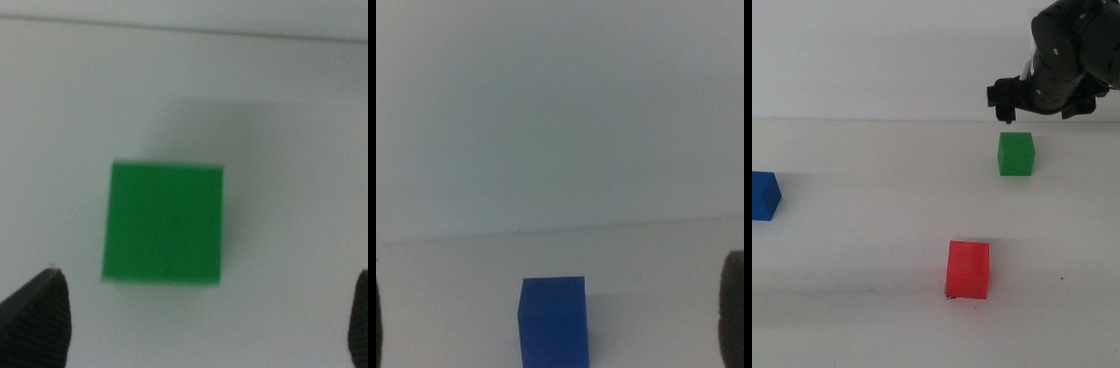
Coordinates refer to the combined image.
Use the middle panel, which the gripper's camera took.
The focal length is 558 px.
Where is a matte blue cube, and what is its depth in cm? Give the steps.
Position in the image: (553, 324)
Endpoints: (518, 325), (586, 323)
Apparent size = sqrt((586 - 518)^2 + (325 - 323)^2) = 68 px
Real size: about 5.0 cm
Depth = focal length * real size / apparent size = 558 * 5.0 / 68 = 41.0 cm
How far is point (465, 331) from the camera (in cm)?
49.1
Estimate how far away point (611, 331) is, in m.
0.472
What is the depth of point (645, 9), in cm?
58.2
